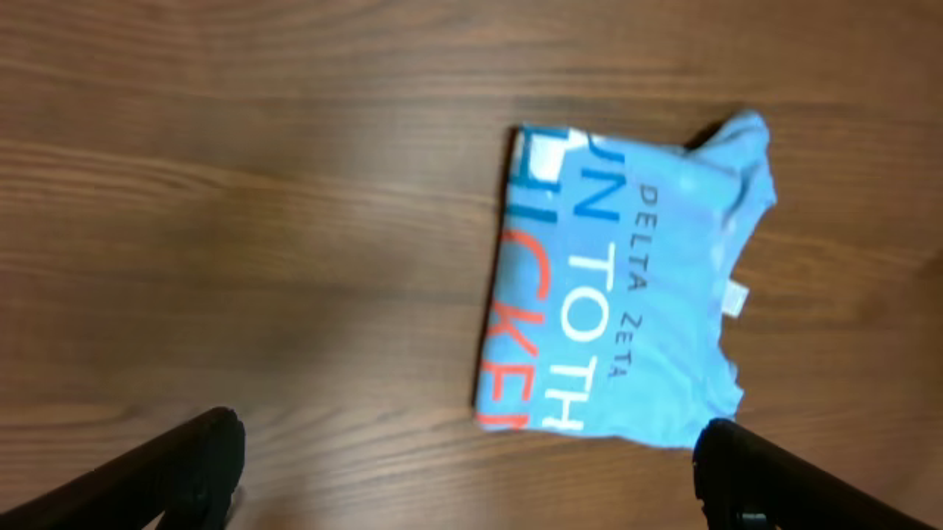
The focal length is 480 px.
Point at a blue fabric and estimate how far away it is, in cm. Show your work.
Pixel: (634, 214)
Edge pixels: (605, 434), (648, 144)
Apparent size = sqrt((648 - 605)**2 + (434 - 144)**2) = 293 px
Real size ~ 22.0 cm
Distance = focal length * real size / apparent size = 480 * 22.0 / 293 = 36.0 cm
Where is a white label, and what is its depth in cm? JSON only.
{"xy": [734, 293], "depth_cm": 41.0}
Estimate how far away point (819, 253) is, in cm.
43.0
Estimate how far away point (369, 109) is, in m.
0.32
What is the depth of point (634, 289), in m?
0.34
